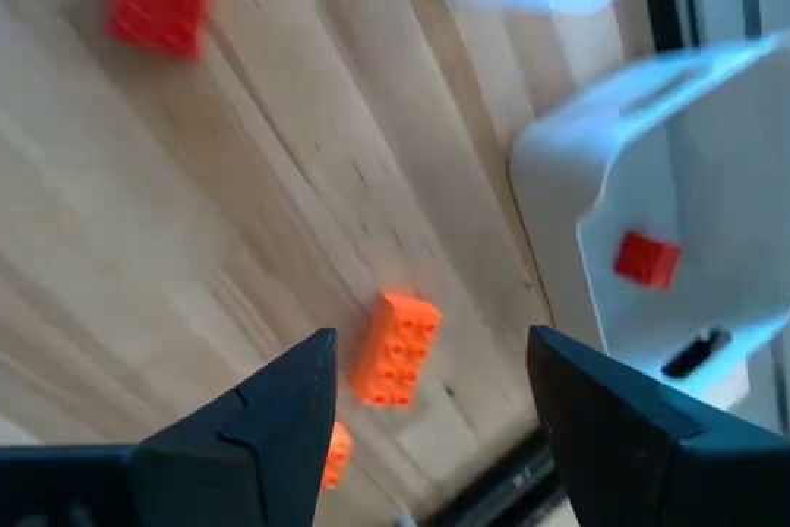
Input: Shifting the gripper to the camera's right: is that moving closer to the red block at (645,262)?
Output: yes
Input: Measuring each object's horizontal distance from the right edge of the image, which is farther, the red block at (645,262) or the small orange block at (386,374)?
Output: the small orange block
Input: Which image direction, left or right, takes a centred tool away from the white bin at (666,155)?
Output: left
